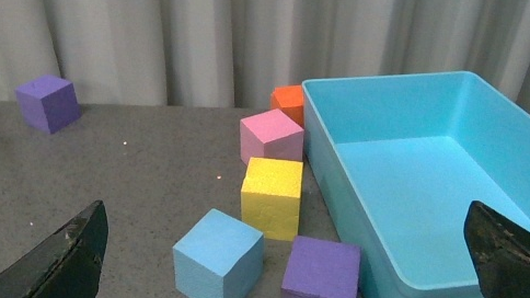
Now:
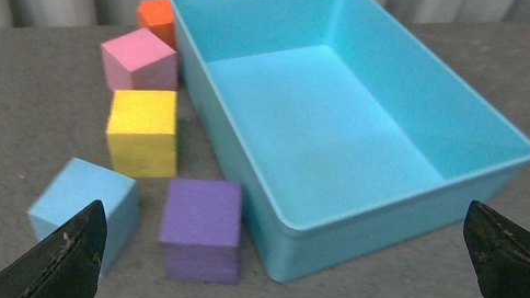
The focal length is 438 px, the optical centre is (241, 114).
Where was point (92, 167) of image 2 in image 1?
[227, 217]
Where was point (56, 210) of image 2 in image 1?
[195, 248]
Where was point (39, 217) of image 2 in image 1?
[181, 252]
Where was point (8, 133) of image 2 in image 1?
[157, 188]
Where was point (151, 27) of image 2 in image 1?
[283, 109]
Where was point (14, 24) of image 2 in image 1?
[168, 103]
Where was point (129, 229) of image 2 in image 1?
[252, 280]
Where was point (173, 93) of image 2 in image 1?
[300, 163]
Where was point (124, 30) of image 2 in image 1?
[257, 111]
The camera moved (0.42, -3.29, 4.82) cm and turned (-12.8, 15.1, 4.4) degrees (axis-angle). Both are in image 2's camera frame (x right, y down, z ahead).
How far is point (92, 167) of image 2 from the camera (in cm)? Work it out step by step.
Same point in image 1: (227, 217)
Lens distortion: small
Without the rotation = (227, 217) rotated by (12.8, -15.1, -4.4) degrees = (114, 124)
Shift in y = 124 - 167 = -43 px
Pixels from centre = 124 - 114 = 10 px
Depth = (focal length * move down - pixels from centre * move ahead) / shift = (438 * (-3.29) - 10 * 4.82) / (-43) = (-1441.02 - 48.2) / (-43) = -1489.22 / (-43) = 34.6 cm
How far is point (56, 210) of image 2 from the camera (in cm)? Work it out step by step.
Same point in image 1: (195, 248)
Lens distortion: small
Without the rotation = (195, 248) rotated by (12.8, -15.1, -4.4) degrees = (84, 158)
Shift in y = 158 - 210 = -52 px
Pixels from centre = 158 - 114 = 44 px
Depth = (focal length * move down - pixels from centre * move ahead) / shift = (438 * (-3.29) - 44 * 4.82) / (-52) = (-1441.02 - 212.08) / (-52) = -1653.1 / (-52) = 31.8 cm
